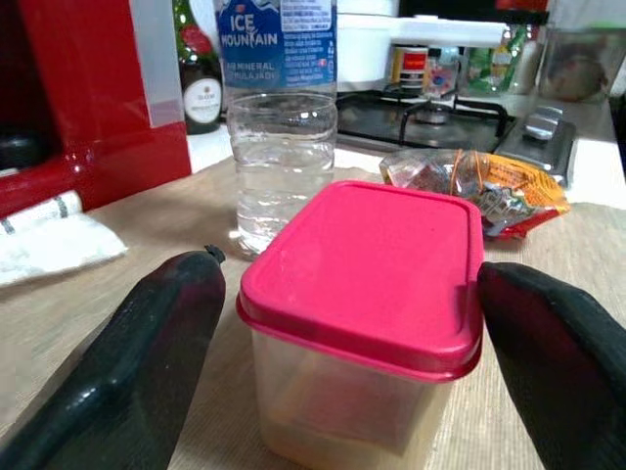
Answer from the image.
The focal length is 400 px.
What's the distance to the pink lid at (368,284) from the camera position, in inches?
approx. 4.4 in

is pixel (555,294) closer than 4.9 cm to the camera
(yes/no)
no

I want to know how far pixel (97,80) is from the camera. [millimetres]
approx. 280 mm

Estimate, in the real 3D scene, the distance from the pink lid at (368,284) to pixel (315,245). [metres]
approx. 0.026 m

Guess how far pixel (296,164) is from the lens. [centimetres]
approx. 21.4 cm

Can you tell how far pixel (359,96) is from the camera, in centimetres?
approx. 62.2 cm

